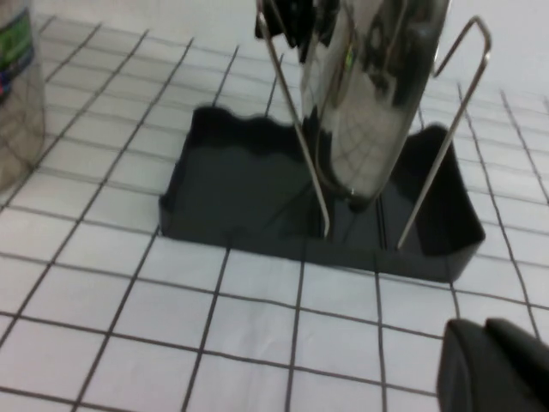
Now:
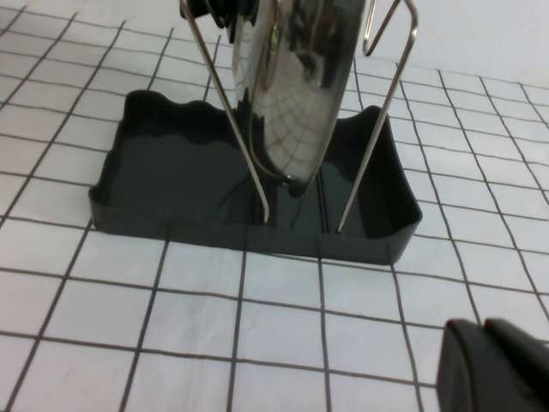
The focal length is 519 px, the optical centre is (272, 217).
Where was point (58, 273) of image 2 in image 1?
[127, 274]
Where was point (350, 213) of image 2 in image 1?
[408, 229]
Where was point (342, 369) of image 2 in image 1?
[399, 384]
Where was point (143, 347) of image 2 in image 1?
[205, 348]
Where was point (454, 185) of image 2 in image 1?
[516, 207]
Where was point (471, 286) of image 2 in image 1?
[533, 308]
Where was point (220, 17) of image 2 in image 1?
[293, 37]
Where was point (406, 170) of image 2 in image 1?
[469, 190]
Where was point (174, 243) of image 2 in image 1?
[235, 251]
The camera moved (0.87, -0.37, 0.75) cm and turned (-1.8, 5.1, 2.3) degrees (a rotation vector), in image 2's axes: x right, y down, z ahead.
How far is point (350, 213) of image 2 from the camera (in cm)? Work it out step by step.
In image 1: (408, 229)
Lens distortion: small
Corrected for the turn = (408, 229) rotated by (1.8, -5.1, -2.3) degrees = (360, 208)
Parallax in x = 360 - 350 = 10 px
Pixels from centre = 360 - 272 = 88 px
Depth = (focal length * move right - pixels from centre * move ahead) / parallax = (519 * 0.87 - 88 * 0.75) / 10 = (451.53 - 66) / 10 = 385.53 / 10 = 38.6 cm
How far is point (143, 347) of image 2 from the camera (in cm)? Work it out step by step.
In image 1: (205, 348)
Lens distortion: small
Corrected for the turn = (205, 348) rotated by (1.8, -5.1, -2.3) degrees = (163, 336)
Parallax in x = 163 - 143 = 20 px
Pixels from centre = 163 - 272 = -109 px
Depth = (focal length * move right - pixels from centre * move ahead) / parallax = (519 * 0.87 - (-109) * 0.75) / 20 = (451.53 - (-81.75)) / 20 = 533.28 / 20 = 26.7 cm
